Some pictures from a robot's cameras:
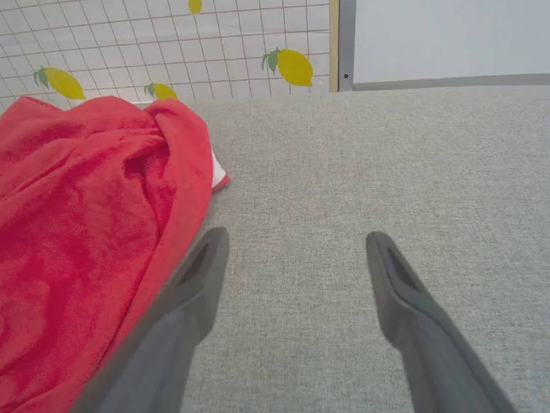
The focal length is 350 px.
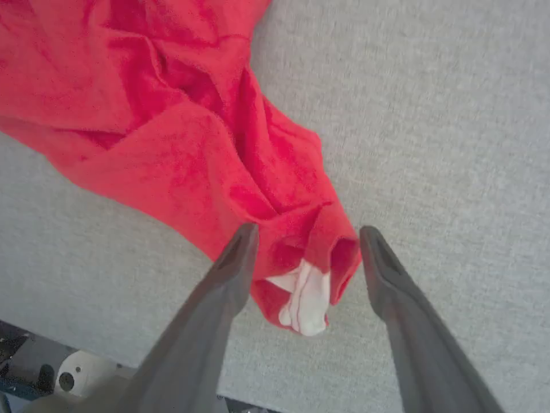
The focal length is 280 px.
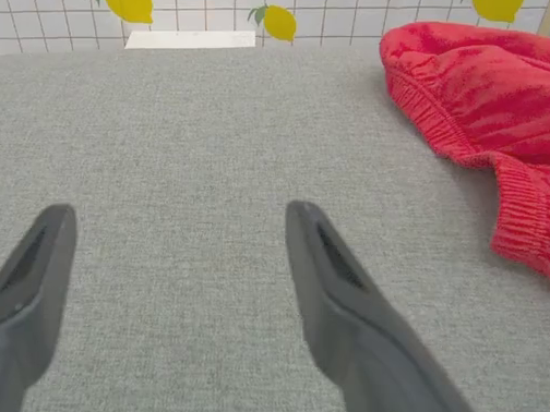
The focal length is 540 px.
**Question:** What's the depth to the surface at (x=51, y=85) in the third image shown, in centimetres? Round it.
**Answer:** Its depth is about 37 centimetres.

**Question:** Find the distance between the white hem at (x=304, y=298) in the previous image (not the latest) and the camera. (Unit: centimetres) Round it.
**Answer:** It's roughly 13 centimetres from the lens.

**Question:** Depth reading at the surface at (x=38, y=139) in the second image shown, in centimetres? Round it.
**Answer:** The surface at (x=38, y=139) in the second image shown sits about 17 centimetres away.

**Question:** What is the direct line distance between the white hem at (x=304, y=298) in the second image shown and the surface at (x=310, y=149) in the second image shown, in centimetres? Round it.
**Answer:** I get 8 centimetres.

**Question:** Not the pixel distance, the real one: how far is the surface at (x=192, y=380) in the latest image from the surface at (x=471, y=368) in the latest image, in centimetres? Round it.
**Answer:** 11 centimetres

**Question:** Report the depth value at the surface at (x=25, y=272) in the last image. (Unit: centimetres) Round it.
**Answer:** Approximately 9 centimetres.

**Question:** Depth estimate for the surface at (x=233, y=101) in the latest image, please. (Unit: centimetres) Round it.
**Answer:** Maybe 35 centimetres.

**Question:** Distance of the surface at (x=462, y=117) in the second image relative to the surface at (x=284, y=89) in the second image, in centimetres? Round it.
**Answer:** approx 10 centimetres

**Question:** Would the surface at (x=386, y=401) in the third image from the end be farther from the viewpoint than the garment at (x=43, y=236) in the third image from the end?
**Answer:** No.

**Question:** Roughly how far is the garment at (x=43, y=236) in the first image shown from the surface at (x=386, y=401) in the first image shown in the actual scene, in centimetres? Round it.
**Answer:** It comes to 17 centimetres.

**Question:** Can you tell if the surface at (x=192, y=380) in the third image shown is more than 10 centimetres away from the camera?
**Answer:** Yes.

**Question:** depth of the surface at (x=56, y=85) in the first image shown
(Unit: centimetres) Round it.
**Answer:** Depth: 91 centimetres.

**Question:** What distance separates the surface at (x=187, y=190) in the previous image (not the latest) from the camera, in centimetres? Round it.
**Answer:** Approximately 15 centimetres.

